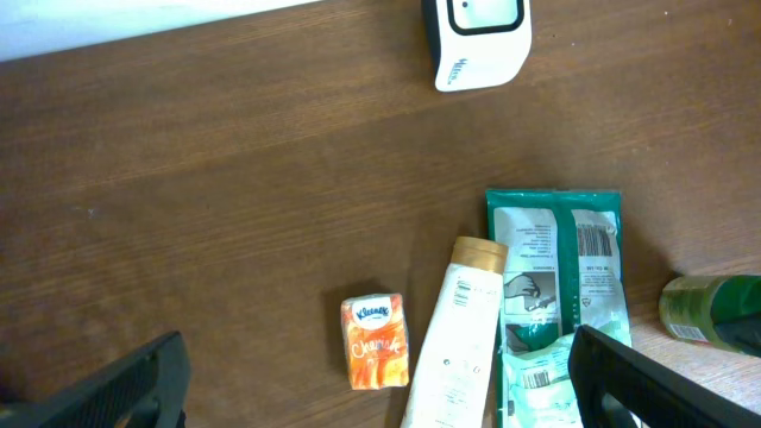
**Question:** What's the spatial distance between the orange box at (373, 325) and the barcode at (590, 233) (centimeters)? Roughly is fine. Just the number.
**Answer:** 23

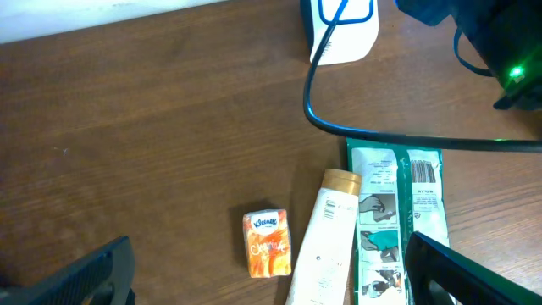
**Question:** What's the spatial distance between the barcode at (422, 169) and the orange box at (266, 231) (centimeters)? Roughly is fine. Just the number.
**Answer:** 23

